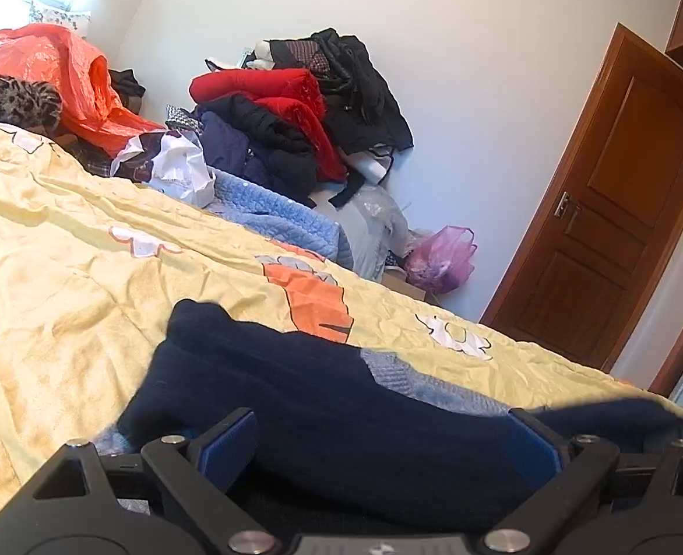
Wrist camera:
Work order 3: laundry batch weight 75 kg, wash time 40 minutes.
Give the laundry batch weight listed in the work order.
75 kg

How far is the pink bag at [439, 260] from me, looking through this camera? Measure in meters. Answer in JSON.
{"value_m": 1.91}

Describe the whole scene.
A gripper is over a bed with a yellow printed cover, with a dark navy garment in front of it. Behind the bed, piles of clothes and plastic bags rest against a pale wall. A closed brown door stands on the right.

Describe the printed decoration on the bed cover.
Orange and white cartoon-like shapes

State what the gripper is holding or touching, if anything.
A dark navy garment lies between and against the two gripper jaws, though it is not clear whether it is firmly held.

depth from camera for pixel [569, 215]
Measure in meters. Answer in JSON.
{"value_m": 2.05}

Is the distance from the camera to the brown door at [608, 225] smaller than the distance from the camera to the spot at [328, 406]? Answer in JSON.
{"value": false}

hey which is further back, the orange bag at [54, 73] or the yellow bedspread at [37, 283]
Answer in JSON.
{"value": "orange bag"}

